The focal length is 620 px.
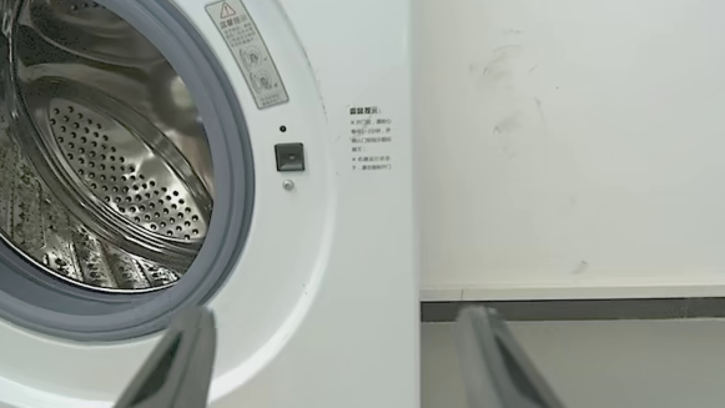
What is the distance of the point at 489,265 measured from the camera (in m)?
1.123

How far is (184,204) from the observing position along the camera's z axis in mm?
897

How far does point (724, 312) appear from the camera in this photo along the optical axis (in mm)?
1109

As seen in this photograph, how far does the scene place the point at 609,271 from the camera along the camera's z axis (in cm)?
110.7

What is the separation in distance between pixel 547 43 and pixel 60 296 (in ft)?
2.560

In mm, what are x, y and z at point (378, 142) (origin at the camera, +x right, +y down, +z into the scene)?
(10, -43, 457)

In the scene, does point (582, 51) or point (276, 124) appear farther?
point (582, 51)

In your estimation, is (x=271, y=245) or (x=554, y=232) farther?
(x=554, y=232)

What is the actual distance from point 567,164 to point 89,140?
74.4cm

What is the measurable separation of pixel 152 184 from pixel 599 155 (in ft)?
2.311

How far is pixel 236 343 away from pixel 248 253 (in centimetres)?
8.9

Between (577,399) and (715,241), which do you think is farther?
(715,241)

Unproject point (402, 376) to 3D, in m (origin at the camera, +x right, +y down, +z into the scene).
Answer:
(0.034, 0.148, 0.521)

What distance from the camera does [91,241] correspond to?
33.34 inches

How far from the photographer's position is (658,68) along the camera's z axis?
0.992 m

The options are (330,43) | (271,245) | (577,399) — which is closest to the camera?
(330,43)

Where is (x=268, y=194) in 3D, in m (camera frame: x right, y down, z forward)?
(-0.076, -0.008, 0.497)

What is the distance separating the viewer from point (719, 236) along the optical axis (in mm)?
1069

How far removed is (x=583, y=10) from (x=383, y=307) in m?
0.675

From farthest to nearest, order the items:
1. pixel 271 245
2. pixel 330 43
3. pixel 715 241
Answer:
pixel 715 241
pixel 271 245
pixel 330 43

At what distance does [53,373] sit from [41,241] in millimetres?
271

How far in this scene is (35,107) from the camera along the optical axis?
2.783 ft

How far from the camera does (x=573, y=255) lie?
3.614 ft
